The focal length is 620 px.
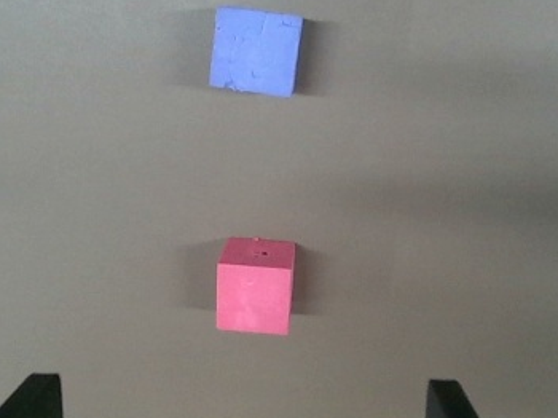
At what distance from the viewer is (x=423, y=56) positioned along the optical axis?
1.622 feet

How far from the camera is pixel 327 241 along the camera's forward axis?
0.548 metres

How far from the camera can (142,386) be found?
1.987ft

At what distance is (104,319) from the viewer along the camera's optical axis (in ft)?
1.924

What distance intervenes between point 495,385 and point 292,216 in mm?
249

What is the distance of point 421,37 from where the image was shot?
0.490 m

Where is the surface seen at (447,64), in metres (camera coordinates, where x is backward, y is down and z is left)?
(-0.495, -0.117, -0.137)

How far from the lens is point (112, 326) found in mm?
587

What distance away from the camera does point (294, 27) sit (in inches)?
17.24

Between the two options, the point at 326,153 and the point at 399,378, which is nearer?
the point at 326,153

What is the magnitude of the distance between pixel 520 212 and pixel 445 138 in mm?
94

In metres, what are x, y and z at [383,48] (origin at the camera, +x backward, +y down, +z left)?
(-0.494, -0.130, -0.085)

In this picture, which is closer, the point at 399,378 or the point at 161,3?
the point at 161,3

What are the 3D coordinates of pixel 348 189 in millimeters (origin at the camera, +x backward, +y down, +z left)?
(-532, -17, -60)

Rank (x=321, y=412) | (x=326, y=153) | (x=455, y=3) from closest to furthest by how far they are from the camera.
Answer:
(x=455, y=3) < (x=326, y=153) < (x=321, y=412)

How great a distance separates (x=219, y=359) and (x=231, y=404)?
0.049m

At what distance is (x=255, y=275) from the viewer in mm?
499

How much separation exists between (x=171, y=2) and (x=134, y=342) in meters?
0.313

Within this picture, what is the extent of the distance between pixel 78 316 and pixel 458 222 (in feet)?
1.177

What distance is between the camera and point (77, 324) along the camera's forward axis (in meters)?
0.589

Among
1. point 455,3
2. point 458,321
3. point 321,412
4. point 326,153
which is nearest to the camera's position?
point 455,3

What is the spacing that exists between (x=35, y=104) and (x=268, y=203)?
21.7 centimetres
